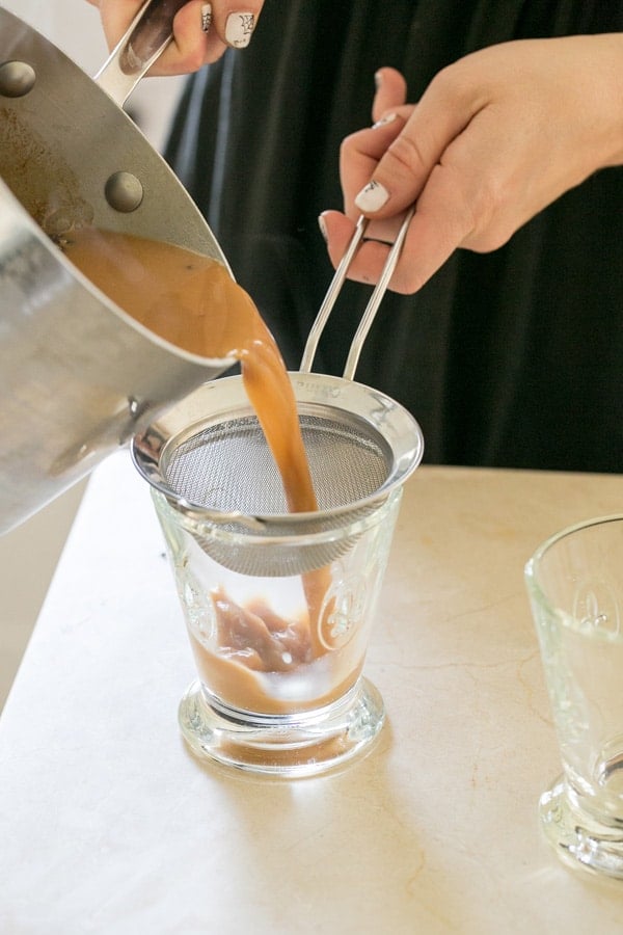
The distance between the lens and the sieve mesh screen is sixty-three centimetres.
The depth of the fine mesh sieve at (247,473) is sixty-three centimetres.
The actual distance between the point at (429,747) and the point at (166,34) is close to twenty-six centimetres.
